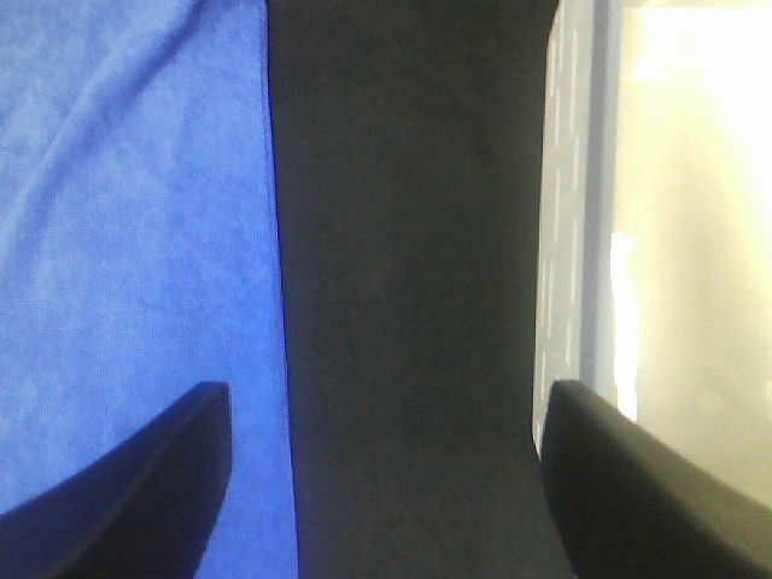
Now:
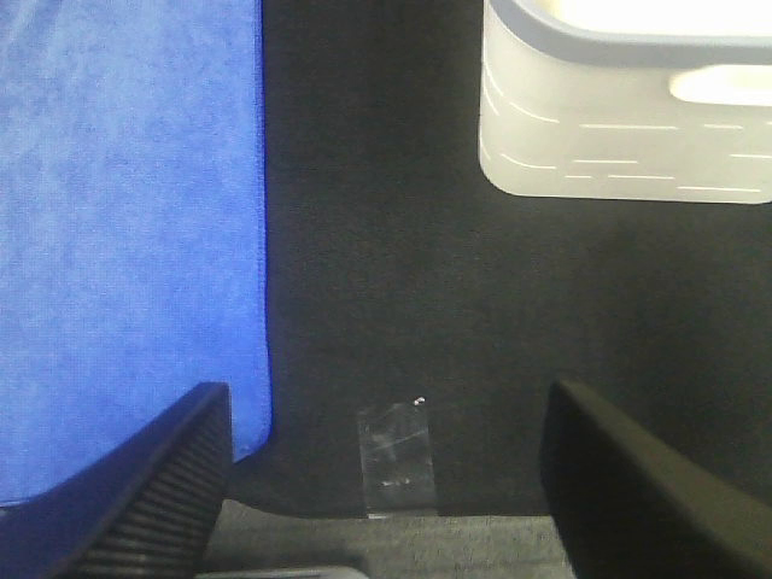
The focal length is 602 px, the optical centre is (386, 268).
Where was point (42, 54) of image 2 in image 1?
[29, 291]
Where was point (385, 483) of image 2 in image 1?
out of view
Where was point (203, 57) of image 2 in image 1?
[216, 297]
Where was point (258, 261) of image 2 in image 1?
[294, 558]
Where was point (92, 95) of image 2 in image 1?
[92, 346]
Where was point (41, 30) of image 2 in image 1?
[24, 258]
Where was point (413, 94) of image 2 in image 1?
[464, 352]
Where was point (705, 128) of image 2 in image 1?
out of view
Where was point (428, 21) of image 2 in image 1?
[482, 253]
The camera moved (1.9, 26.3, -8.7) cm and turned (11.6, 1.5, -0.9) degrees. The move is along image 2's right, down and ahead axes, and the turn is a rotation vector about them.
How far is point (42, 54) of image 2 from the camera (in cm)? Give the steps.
In image 1: (29, 291)
Lens distortion: small
Corrected for the turn = (29, 291) rotated by (-11.6, -1.5, 0.9) degrees = (-5, 411)
Shift in y = 411 - 54 = 357 px
Pixels from centre = 411 - 268 = 143 px
Depth = (focal length · move down - pixels from centre · move ahead) / shift = (602 · 26.3 - 143 · (-8.7)) / 357 = (15832.6 - (-1244.1)) / 357 = 17076.7 / 357 = 47.8 cm
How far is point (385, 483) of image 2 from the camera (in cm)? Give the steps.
In image 1: out of view, so can't triangulate
Depth by eye ≈ 38.5 cm
